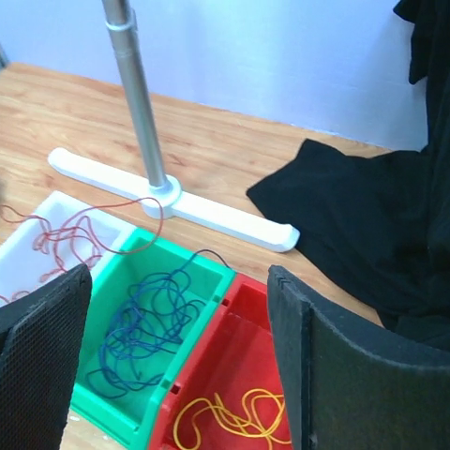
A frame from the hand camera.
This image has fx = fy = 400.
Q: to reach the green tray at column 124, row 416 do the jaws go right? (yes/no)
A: no
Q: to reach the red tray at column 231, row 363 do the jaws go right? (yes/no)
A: yes
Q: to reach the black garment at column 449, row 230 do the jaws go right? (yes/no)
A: yes
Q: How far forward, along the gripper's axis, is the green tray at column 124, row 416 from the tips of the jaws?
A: Projected onto the approach axis, the distance from the fingertips to the green tray at column 124, row 416 comes to 1.7 cm.
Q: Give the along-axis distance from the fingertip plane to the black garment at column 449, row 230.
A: For the fingertips to be even with the black garment at column 449, row 230, the arm must advance 8.5 cm.
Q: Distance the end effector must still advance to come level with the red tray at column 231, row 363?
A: The remaining forward travel before the fingers are even with the red tray at column 231, row 363 is 7.7 cm.
